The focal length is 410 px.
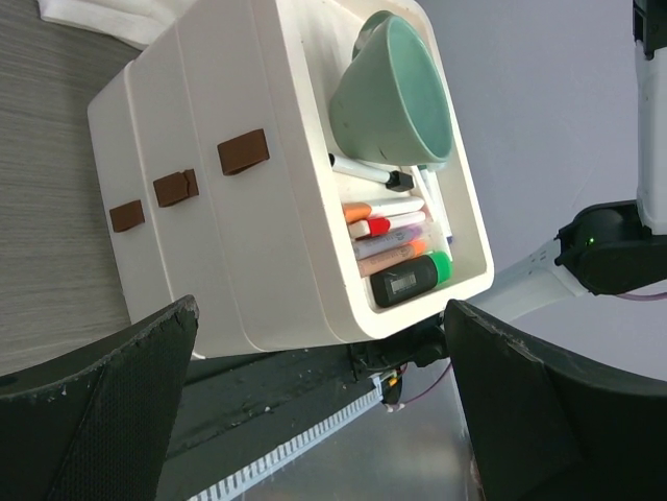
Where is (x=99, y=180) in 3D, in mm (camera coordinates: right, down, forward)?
(-222, -69, 383)

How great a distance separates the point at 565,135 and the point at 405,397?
59.3 centimetres

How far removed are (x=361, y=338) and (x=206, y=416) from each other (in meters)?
0.258

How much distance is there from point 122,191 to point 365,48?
0.245 meters

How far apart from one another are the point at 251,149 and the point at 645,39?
0.316m

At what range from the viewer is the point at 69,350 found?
0.337m

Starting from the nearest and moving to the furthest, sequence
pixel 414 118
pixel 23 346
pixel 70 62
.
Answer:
pixel 414 118 < pixel 23 346 < pixel 70 62

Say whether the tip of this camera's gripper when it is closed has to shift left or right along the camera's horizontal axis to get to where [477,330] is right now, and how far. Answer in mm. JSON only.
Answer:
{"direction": "right", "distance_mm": 44}

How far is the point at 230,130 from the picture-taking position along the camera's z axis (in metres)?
0.275

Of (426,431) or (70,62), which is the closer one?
(70,62)

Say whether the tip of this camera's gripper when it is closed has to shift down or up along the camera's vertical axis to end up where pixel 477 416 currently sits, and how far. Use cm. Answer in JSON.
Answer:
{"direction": "down", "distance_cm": 2.9}

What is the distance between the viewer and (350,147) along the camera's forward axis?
0.269 m

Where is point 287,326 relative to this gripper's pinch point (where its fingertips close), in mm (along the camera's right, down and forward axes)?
(-28, 30, 120)

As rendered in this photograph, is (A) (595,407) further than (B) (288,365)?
No

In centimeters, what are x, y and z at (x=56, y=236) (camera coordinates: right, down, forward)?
(-23.8, -1.4, 34.7)

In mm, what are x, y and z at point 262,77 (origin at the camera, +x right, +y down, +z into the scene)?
(-45, -109, 255)

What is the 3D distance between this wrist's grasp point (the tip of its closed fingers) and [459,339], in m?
0.048

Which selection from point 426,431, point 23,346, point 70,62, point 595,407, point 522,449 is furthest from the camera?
point 426,431

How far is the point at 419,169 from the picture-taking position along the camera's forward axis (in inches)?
14.15

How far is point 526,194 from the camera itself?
84.6 centimetres

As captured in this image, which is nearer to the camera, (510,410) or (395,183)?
(510,410)

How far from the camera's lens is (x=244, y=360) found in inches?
19.00

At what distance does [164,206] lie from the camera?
12.29 inches

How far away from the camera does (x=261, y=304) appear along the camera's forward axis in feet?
0.911

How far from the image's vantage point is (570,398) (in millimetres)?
73

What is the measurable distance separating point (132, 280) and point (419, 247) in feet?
0.834

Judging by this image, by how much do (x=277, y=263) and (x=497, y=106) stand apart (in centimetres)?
78.7
